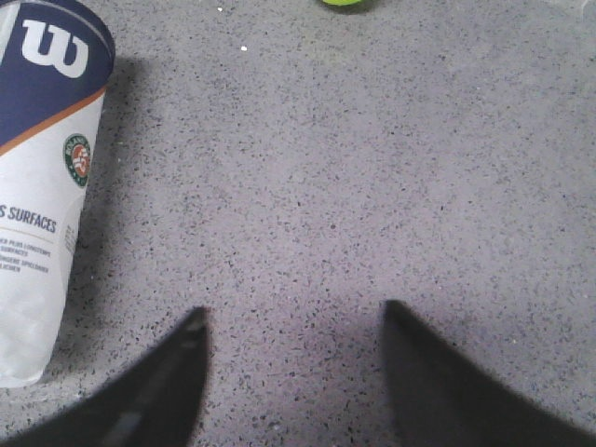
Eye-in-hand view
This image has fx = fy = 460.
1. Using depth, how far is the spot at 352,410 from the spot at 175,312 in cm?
Somewhere around 11.3 cm.
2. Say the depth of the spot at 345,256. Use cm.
It's roughly 28.9 cm from the lens.
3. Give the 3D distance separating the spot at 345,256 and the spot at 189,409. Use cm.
Roughly 18.0 cm in a straight line.
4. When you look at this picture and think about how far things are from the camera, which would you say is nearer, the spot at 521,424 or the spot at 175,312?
The nearer one is the spot at 521,424.
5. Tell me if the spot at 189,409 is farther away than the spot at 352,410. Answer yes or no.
no
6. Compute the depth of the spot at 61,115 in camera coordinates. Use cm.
Close to 25.4 cm.
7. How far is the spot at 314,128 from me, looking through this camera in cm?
It's 33.5 cm away.
